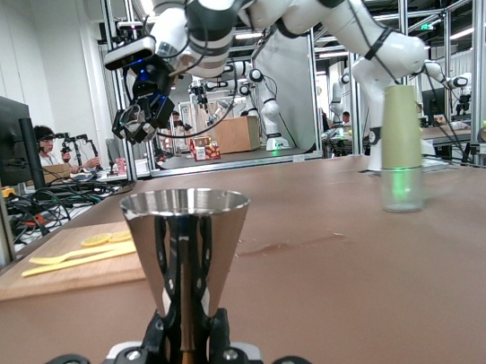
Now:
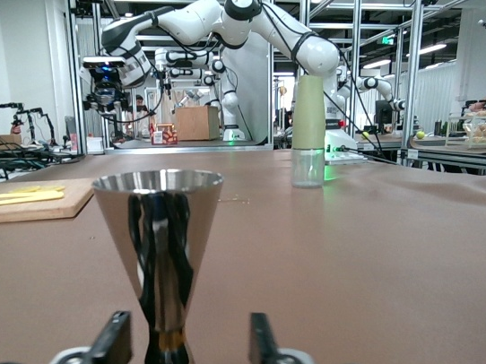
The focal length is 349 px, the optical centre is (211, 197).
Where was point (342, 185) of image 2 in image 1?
[443, 204]
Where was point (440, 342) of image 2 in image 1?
out of view
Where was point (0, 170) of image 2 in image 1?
[60, 209]
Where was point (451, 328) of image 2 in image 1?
out of view
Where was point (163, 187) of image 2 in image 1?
moved
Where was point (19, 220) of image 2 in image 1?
[102, 283]
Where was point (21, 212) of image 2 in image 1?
[104, 274]
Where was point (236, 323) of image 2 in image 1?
out of view
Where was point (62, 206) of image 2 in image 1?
hidden
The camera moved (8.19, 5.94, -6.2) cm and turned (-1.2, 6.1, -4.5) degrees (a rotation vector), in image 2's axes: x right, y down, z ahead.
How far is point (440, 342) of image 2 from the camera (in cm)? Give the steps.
In image 1: out of view, so can't triangulate
Estimated depth ≈ 21.0 cm
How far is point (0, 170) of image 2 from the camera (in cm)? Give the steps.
In image 1: (60, 209)
Lens distortion: small
Corrected for the turn = (60, 209) rotated by (1.2, -6.1, 4.5) degrees = (13, 188)
Shift in y = 188 - 170 = 18 px
Pixels from centre = 188 - 197 = -9 px
Depth = (focal length * move down - pixels from centre * move ahead) / shift = (349 * 5.94 - (-9) * (-6.2)) / 18 = (2073.06 - 55.8) / 18 = 2017.26 / 18 = 112.1 cm
